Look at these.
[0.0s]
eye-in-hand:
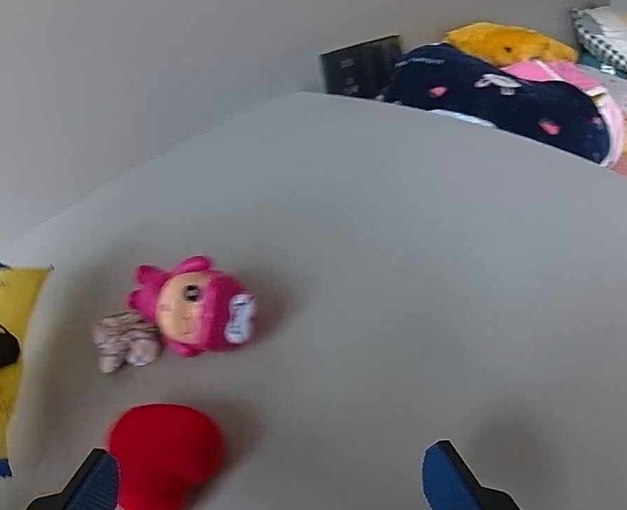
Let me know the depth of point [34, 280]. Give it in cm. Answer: ~22.0 cm
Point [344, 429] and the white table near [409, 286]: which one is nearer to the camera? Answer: Point [344, 429]
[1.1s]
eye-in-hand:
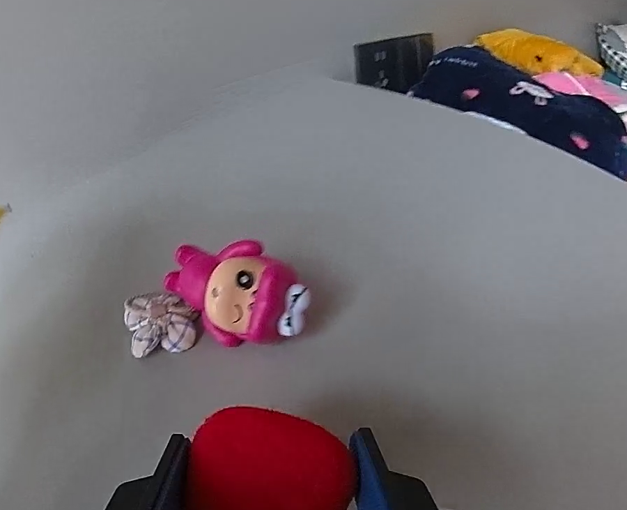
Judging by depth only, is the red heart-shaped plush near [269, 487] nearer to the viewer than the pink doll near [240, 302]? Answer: Yes
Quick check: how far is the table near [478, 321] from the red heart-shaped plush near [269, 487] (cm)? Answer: ~13.3 cm
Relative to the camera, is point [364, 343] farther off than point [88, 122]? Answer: No
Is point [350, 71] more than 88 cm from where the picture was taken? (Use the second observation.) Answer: No
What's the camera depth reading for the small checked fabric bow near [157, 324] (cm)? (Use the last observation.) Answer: ~18.3 cm
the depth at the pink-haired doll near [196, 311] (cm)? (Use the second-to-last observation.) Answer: ~17.3 cm
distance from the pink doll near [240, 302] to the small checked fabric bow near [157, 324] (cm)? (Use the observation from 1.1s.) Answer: ~4.7 cm
